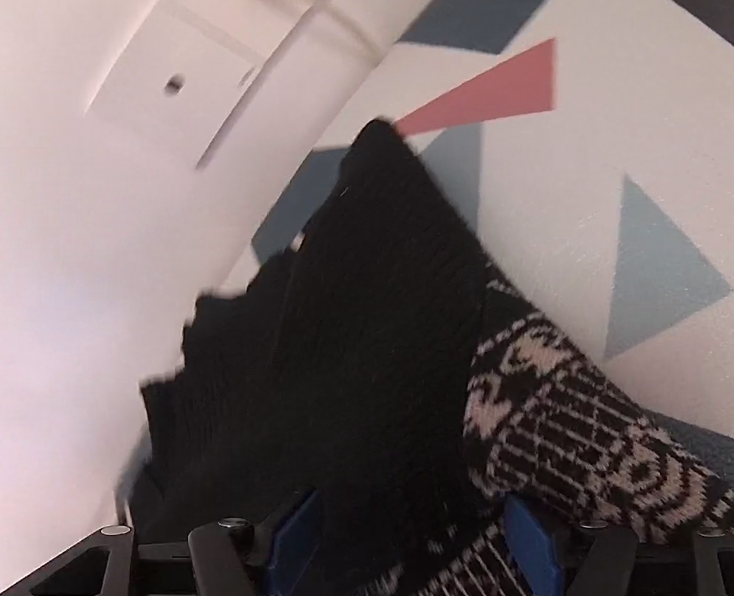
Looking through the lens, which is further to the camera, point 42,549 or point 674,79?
point 42,549

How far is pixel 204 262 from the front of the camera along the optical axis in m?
0.392

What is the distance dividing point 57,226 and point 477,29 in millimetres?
301

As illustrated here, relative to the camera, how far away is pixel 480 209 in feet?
0.737

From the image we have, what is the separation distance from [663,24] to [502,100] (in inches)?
3.42

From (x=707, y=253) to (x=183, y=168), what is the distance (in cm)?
32.2

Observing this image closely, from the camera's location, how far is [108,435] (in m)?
0.423

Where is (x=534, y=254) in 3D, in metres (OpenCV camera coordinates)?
(0.062, -0.017, 0.194)

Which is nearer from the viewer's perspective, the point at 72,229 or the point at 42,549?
the point at 72,229

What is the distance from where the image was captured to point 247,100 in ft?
1.137

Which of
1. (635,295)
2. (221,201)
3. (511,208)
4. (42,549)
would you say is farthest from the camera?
(42,549)

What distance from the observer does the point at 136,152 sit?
0.335m

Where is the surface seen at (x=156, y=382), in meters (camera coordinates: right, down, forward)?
(-0.152, 0.057, 0.365)

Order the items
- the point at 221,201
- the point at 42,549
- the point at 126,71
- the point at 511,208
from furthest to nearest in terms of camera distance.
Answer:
the point at 42,549, the point at 221,201, the point at 126,71, the point at 511,208

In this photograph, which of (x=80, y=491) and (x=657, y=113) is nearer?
(x=657, y=113)

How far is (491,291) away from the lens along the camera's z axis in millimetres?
186

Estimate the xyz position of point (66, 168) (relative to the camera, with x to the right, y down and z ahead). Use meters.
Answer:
(-0.204, -0.093, 0.319)

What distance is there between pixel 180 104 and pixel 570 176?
0.257m

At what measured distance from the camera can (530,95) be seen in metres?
0.230

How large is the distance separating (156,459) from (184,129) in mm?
226

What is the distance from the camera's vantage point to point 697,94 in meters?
0.164

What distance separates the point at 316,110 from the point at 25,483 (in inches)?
16.20

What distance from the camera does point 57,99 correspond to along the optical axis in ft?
0.967
